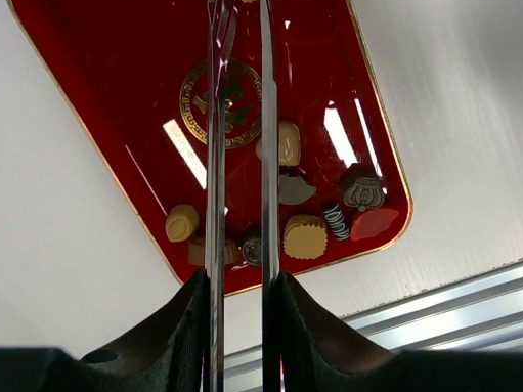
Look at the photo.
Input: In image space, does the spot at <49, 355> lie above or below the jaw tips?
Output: below
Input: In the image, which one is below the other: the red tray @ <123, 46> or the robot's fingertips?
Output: the robot's fingertips
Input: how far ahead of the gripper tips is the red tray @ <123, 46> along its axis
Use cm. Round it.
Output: roughly 15 cm
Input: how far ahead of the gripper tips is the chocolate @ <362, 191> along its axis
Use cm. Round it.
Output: roughly 9 cm
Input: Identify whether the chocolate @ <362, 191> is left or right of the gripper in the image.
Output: right
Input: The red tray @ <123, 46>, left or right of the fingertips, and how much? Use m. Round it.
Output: left by 0.07 m
